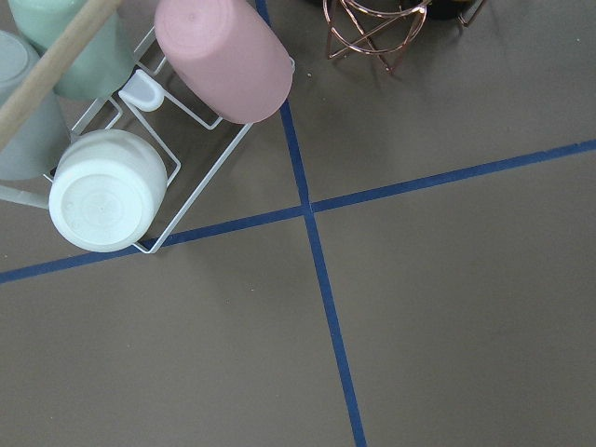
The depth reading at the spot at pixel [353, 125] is 42 centimeters.
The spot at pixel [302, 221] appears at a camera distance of 41 centimeters.
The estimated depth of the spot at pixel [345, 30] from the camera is 42 centimeters.
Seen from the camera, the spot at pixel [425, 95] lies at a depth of 42 centimeters.
